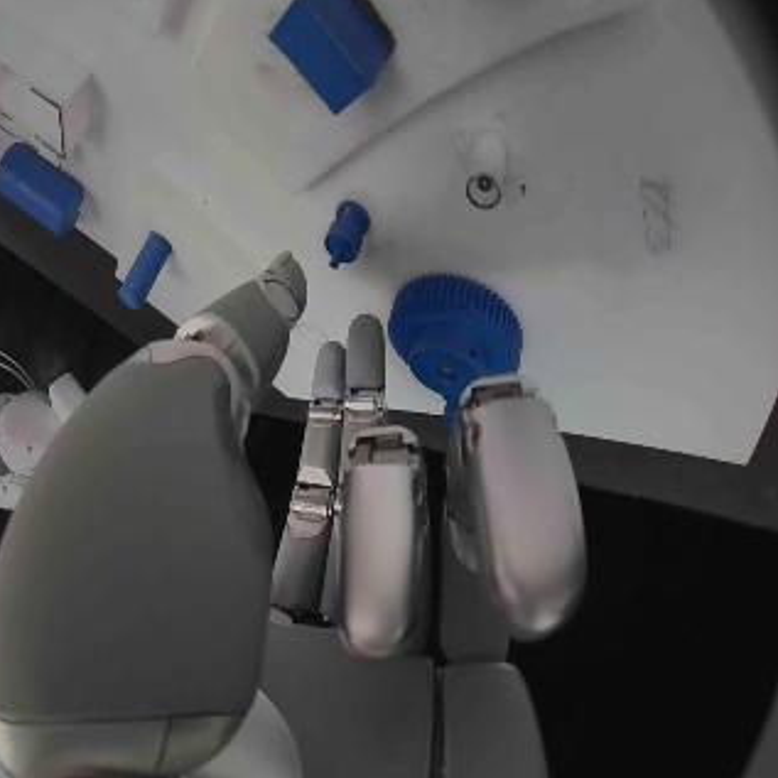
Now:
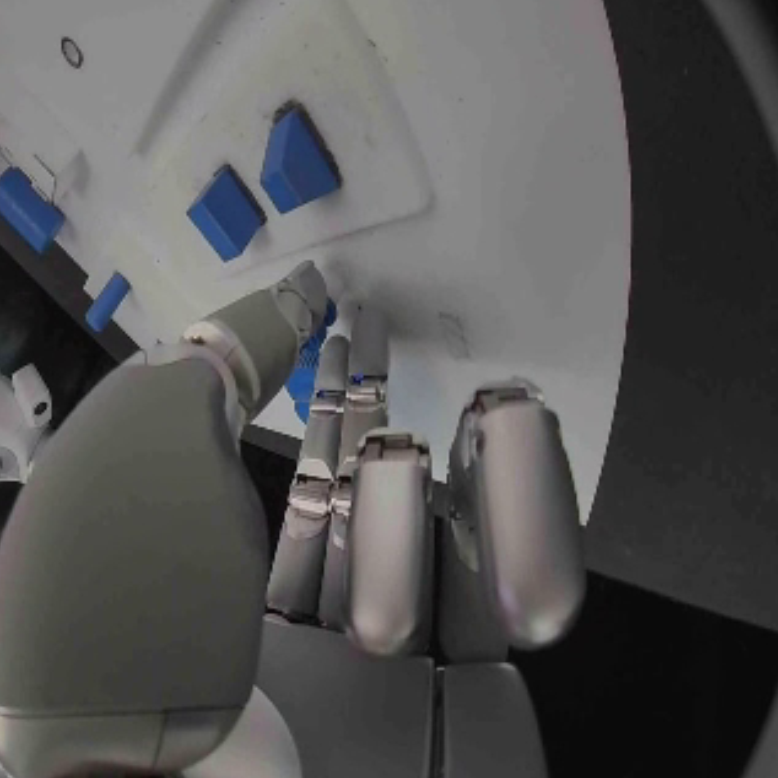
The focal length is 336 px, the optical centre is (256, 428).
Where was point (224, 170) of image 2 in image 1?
out of view
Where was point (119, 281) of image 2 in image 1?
[155, 244]
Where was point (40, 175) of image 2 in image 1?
[43, 123]
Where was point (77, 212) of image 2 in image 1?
[96, 174]
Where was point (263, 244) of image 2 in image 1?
[385, 97]
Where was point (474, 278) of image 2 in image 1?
[691, 123]
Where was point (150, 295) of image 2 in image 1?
[196, 252]
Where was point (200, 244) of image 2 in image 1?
[273, 134]
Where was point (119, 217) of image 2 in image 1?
[148, 156]
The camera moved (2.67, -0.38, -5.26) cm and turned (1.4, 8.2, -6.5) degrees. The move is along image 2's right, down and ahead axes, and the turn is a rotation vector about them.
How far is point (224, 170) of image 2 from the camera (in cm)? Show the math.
In image 1: out of view, so can't triangulate
Depth: about 10.0 cm
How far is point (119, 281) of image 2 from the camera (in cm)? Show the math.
In image 1: (155, 244)
Lens distortion: too large to triangulate
Depth: about 22.3 cm
